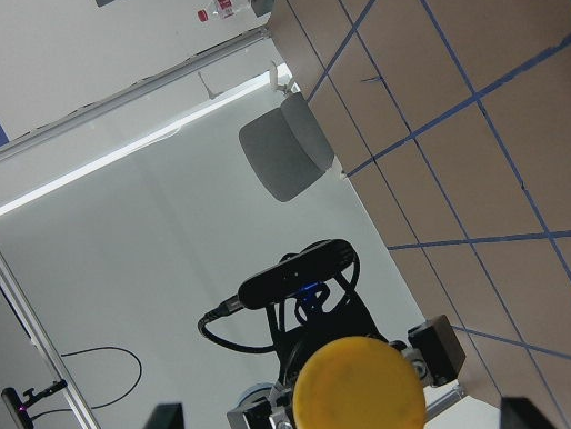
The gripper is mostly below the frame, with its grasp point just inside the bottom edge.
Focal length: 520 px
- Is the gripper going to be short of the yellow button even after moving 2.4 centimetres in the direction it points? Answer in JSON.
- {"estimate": false}
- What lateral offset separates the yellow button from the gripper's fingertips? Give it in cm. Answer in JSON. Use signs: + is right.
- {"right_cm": 0.7}
